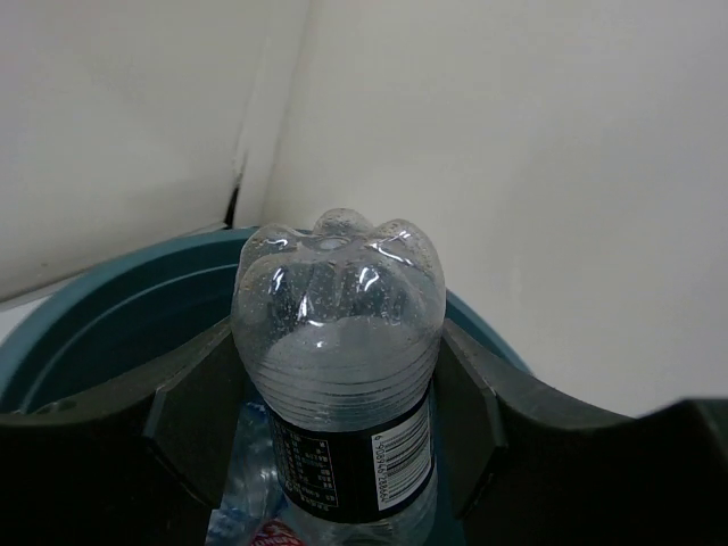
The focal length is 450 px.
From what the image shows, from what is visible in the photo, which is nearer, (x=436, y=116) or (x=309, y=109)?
(x=436, y=116)

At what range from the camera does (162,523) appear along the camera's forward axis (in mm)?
86

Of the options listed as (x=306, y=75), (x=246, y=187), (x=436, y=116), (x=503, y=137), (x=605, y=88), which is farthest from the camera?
(x=246, y=187)

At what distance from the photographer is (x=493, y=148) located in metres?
0.423

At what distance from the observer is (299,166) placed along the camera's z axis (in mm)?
570

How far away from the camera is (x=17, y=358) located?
5.63 inches

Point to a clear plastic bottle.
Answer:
[337,342]

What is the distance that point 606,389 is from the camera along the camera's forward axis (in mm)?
453

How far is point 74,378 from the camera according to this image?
0.564 ft

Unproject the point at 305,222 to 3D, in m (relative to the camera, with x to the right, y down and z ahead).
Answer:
(-0.068, -0.074, 0.605)

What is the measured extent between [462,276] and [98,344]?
1.279ft

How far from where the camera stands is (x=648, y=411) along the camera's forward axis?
0.442 m

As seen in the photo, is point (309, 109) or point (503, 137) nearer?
point (503, 137)

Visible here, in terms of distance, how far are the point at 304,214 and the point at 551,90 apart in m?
0.332

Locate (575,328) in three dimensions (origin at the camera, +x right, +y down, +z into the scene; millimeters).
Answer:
(221, 51, 446)

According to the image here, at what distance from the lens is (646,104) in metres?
0.342

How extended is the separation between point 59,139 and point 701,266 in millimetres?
545

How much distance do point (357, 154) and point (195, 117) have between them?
7.05 inches

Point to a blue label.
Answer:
(226, 524)
